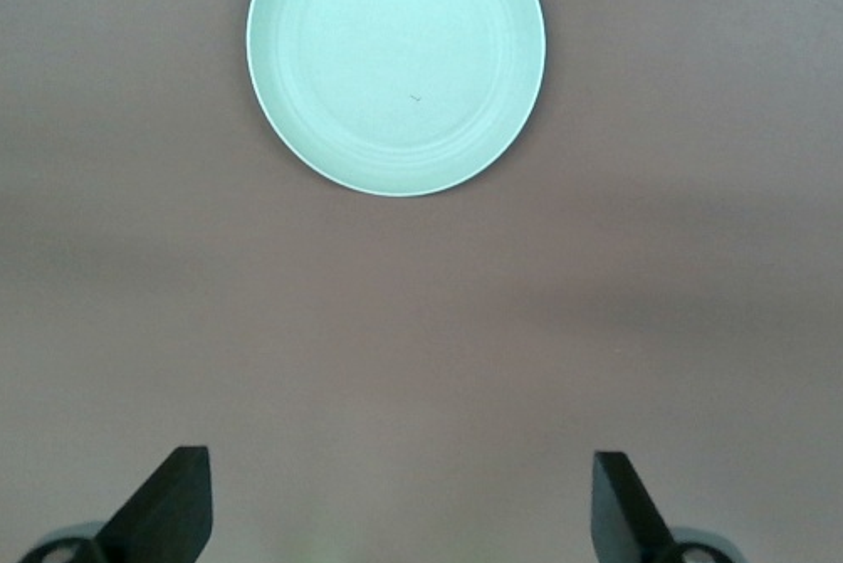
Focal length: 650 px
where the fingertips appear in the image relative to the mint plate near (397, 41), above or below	below
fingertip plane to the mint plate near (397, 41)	0.368 m
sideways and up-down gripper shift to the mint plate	left 0.028 m / up 0.165 m
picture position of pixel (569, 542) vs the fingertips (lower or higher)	lower
